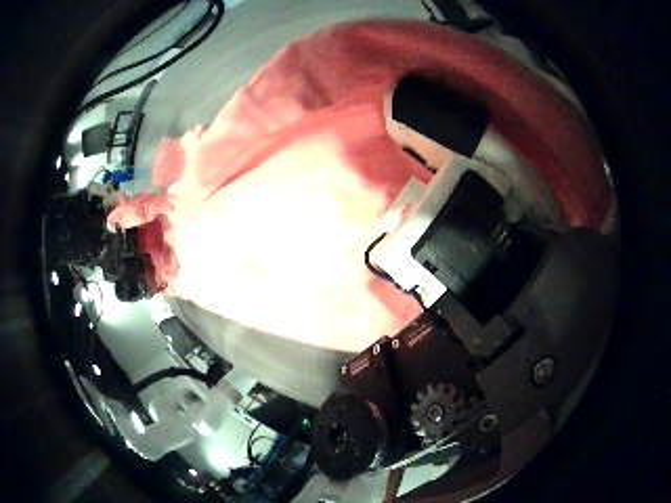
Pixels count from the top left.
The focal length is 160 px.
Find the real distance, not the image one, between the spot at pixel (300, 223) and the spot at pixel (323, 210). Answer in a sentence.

The 3D distance between the spot at pixel (300, 223) and the spot at pixel (323, 210) comes to 0.023 metres.

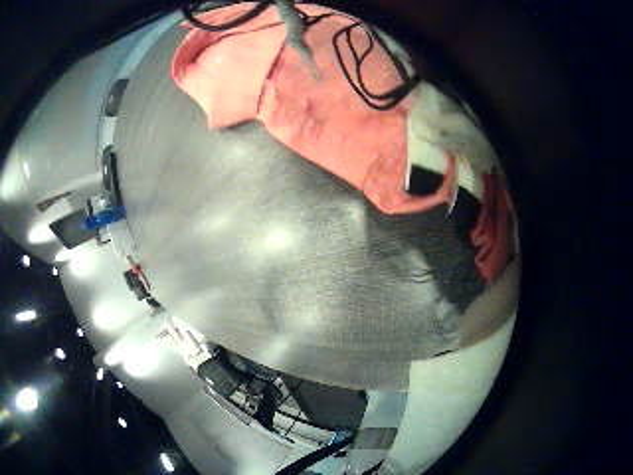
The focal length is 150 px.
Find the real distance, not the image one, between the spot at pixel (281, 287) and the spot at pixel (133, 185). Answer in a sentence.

The 3D distance between the spot at pixel (281, 287) and the spot at pixel (133, 185) comes to 0.537 metres.

